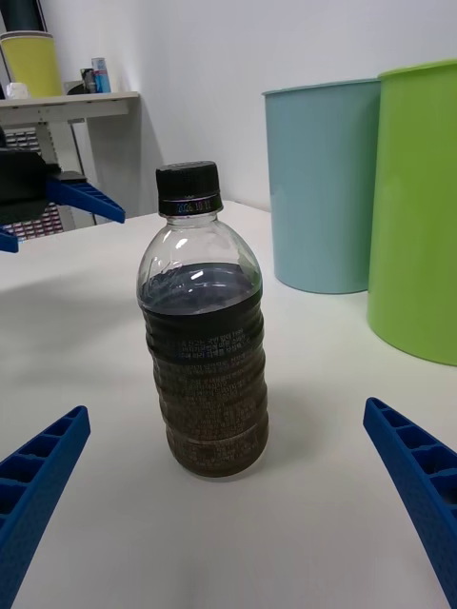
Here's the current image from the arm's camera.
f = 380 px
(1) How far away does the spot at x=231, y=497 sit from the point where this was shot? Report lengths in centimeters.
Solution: 22.1 centimeters
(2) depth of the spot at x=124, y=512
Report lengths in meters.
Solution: 0.218 meters
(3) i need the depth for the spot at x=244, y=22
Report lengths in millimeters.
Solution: 735 millimeters
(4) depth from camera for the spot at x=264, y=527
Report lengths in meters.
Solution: 0.203 meters
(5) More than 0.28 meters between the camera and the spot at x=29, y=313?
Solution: yes
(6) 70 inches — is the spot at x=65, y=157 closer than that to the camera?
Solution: yes
